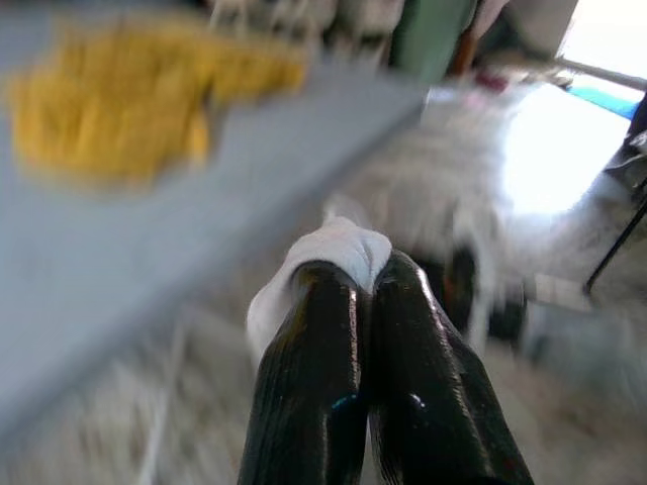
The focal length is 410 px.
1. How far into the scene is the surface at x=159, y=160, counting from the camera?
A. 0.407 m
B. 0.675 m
A.
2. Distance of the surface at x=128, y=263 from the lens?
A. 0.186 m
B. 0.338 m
B.
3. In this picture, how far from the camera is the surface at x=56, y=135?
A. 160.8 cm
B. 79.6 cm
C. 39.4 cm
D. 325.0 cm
C.
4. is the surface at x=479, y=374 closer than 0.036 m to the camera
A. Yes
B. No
B.
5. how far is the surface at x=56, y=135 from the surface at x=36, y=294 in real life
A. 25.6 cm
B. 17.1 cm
B.
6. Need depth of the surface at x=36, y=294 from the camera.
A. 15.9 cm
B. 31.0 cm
B.
